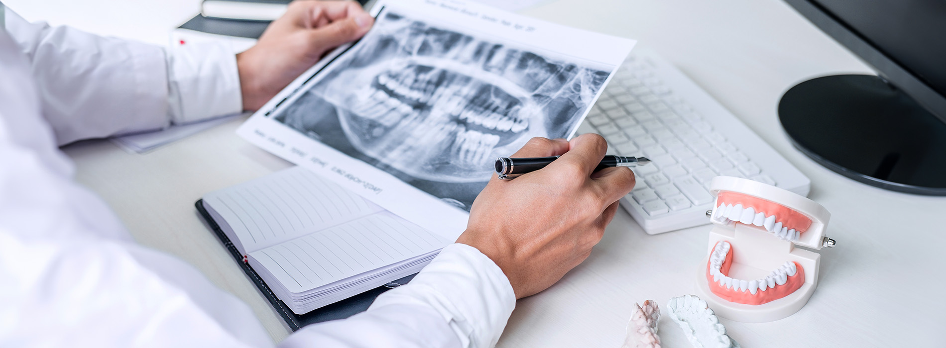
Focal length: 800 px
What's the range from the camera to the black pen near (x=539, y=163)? 0.663 m.
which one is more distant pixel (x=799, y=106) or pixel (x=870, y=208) Pixel (x=799, y=106).
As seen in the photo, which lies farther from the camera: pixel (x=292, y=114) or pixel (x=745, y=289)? Pixel (x=292, y=114).
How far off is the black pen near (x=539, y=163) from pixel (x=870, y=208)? 0.322 m.
